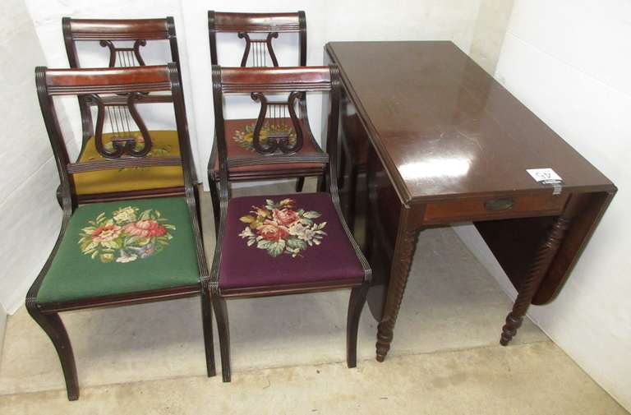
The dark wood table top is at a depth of 1.76 metres.
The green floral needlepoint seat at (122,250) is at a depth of 1.72 metres.
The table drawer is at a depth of 1.56 metres.
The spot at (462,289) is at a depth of 2.21 metres.
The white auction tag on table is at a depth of 1.55 metres.
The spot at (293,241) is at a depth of 1.78 metres.
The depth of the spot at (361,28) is 2.32 metres.
